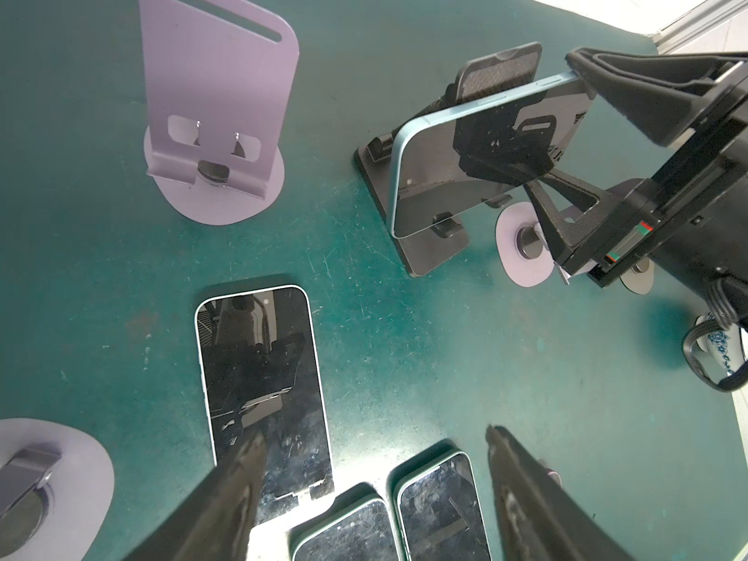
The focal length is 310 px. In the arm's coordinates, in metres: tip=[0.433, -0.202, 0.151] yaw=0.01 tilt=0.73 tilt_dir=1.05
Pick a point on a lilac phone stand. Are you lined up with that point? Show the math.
Lilac phone stand: pixel (219, 71)
Spot straight below the gripper: (290, 378)
Offset right in the image ≈ -0.051 m
Offset up in the image ≈ 0.136 m
Image right, in the arm's axes = (cos(yaw), sin(yaw)) = (cos(0.01), sin(0.01)) = (1.000, 0.010)
Image up, in the arm's axes = (-sin(yaw), cos(yaw)) = (-0.010, 1.000)
Move = offset right × image right + offset up × image up = -0.051 × (1.000, 0.010) + 0.136 × (-0.010, 1.000) = (-0.052, 0.135) m
Goal = tip + move = (0.433, -0.202) + (-0.052, 0.135) = (0.381, -0.067) m
Distance to move = √((-0.052)² + 0.135²) = 0.145 m
Lined up (within 0.02 m)? 0.145 ≥ 0.02, so no
